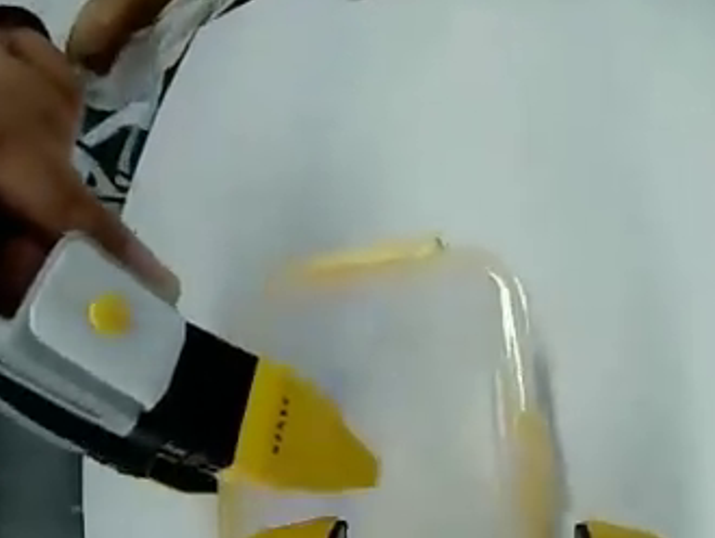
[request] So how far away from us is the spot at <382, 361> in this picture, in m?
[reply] The camera sees the spot at <382, 361> at a depth of 0.222 m.
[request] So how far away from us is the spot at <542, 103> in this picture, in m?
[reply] The camera sees the spot at <542, 103> at a depth of 0.243 m.
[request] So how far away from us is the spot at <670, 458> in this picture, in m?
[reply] The camera sees the spot at <670, 458> at a depth of 0.145 m.
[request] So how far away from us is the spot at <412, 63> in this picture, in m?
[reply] The camera sees the spot at <412, 63> at a depth of 0.304 m.
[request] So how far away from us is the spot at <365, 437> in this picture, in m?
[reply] The camera sees the spot at <365, 437> at a depth of 0.210 m.
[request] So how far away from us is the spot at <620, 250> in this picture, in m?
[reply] The camera sees the spot at <620, 250> at a depth of 0.190 m.
